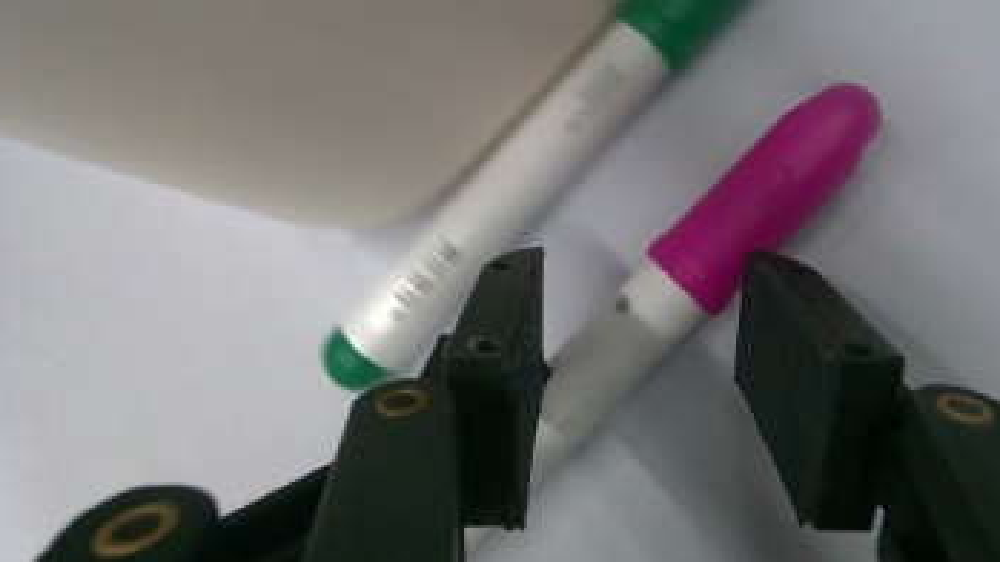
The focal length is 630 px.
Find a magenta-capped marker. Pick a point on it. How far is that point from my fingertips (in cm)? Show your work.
Where the fingertips would meet: at (630, 288), depth: about 11.2 cm
Magenta-capped marker: at (786, 176), depth: about 10.8 cm
Forward = object depth - fingertip depth = 10.8 - 11.2 = -0.4 cm
Right of the fingertips: about 2.7 cm
Down from the fingertips: about -2.0 cm
Distance = sqrt(forward^2 + right^2 + down^2) = sqrt((-0.4)^2 + 2.7^2 + (-2.0)^2) = 3.4 cm
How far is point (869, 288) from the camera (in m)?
0.113
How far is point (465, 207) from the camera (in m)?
0.120
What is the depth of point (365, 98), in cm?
9.1
